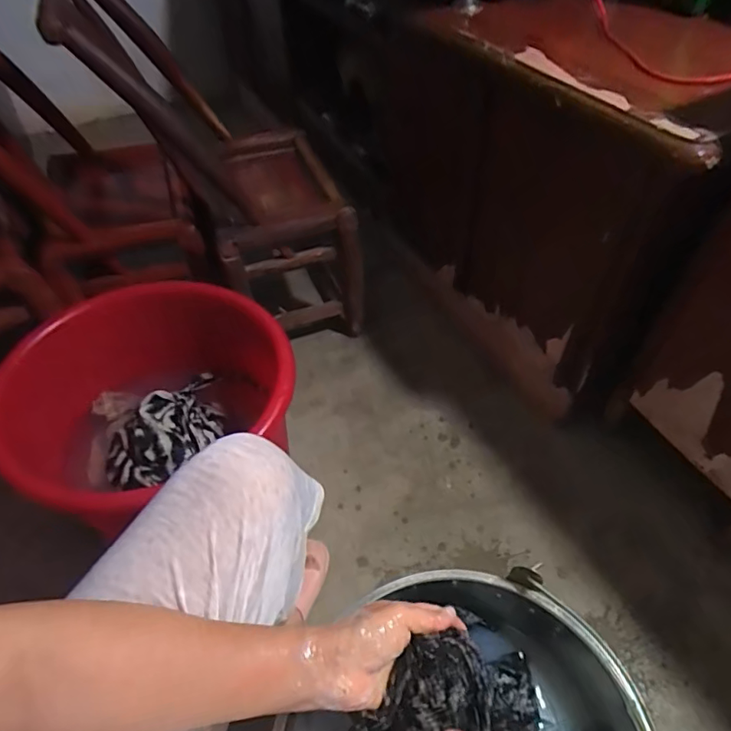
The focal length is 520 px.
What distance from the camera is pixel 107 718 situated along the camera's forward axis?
1.045 ft

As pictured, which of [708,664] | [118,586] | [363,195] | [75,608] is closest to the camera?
[75,608]

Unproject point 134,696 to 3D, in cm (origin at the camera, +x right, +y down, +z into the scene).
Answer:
(-15.4, 22.1, 32.5)

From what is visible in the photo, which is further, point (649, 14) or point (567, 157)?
point (649, 14)

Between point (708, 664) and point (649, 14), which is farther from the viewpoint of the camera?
point (649, 14)

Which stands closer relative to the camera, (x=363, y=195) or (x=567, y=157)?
(x=567, y=157)

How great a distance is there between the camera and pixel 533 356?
3.017 feet

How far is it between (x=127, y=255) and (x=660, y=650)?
3.524ft

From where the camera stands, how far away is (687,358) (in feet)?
2.487

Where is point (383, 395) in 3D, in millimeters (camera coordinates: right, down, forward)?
(37, 66, 1059)

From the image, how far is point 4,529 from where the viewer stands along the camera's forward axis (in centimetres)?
98.9

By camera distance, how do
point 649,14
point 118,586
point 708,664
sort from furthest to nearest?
point 649,14, point 708,664, point 118,586

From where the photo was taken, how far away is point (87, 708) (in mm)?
313

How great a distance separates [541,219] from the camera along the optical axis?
0.869m

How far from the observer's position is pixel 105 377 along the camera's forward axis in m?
0.747

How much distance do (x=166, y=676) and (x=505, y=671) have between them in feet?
1.142

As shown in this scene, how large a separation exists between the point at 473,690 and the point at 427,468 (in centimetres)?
55.4

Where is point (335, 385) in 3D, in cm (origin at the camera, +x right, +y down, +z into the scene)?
(-6.1, 4.6, 107.8)

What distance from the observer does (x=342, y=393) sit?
105.8cm

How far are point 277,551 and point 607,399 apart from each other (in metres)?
0.668

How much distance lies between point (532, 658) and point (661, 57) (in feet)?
2.946

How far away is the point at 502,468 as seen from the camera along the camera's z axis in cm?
92.7

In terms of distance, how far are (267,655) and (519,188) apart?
2.652ft
